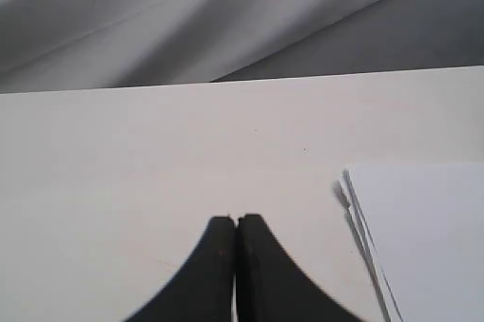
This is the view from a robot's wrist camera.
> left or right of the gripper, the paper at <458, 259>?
right
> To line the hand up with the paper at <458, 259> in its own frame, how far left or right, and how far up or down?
right by 17.7 centimetres; down by 14.5 centimetres
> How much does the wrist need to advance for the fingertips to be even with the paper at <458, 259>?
~21.5 centimetres
